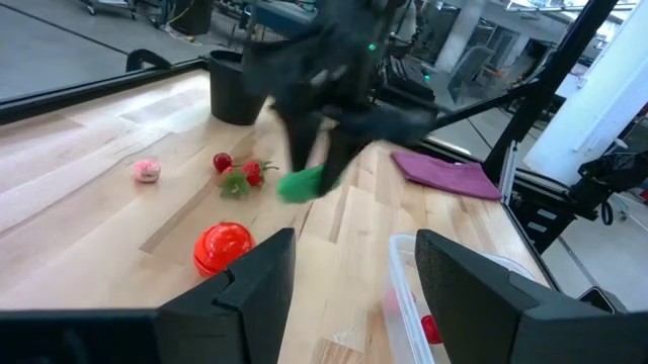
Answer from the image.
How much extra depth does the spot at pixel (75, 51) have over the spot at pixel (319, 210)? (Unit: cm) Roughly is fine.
211

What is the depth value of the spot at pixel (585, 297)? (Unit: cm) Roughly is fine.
42

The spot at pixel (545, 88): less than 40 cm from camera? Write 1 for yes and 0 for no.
0

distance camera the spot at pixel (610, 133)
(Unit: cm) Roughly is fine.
319

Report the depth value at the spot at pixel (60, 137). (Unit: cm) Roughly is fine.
38

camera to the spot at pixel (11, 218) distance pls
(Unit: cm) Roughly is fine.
27

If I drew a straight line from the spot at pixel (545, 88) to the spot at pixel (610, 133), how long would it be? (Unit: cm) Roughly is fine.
342

